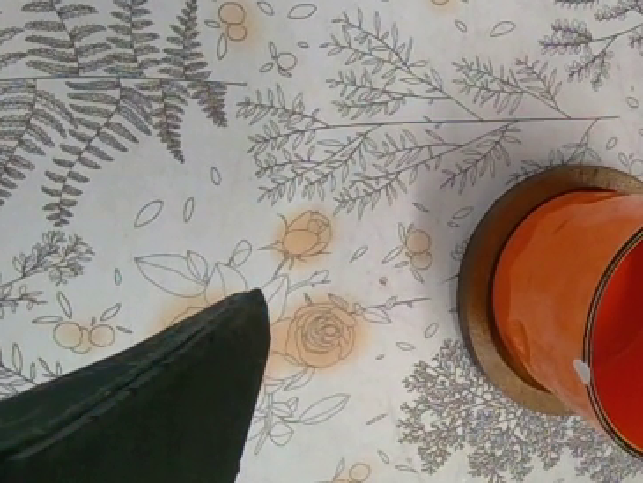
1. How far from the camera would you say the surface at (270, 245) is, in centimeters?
about 29.4 centimeters
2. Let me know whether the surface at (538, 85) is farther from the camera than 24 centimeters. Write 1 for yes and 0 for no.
1
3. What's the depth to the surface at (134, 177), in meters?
about 0.282 meters
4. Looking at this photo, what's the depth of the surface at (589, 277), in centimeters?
about 22.6 centimeters
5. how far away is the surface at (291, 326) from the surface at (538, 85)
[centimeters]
about 13.9 centimeters
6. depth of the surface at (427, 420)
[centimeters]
about 31.7 centimeters
